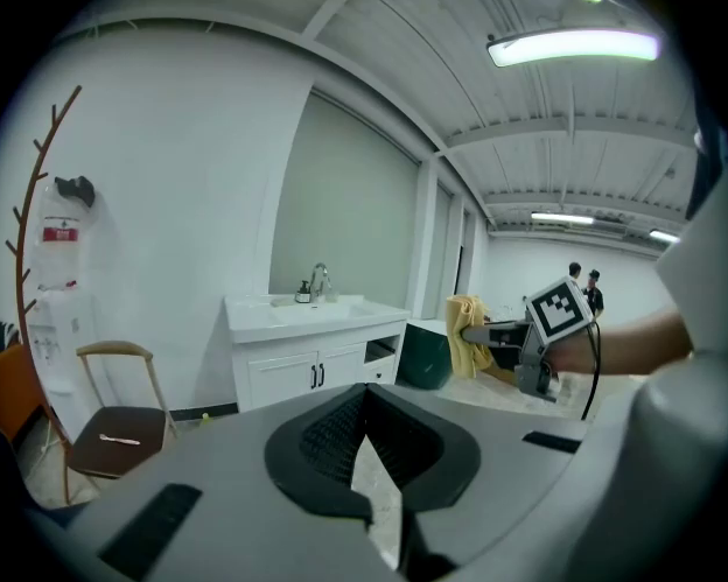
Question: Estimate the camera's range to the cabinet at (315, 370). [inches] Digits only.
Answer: 28.6

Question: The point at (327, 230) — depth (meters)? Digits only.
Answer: 1.369

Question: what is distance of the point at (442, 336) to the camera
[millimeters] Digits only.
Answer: 1232

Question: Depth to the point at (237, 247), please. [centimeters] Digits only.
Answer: 84.7

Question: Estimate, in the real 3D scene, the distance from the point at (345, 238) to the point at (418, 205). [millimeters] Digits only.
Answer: 1218

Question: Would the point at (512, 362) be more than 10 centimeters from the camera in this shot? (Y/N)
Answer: Y

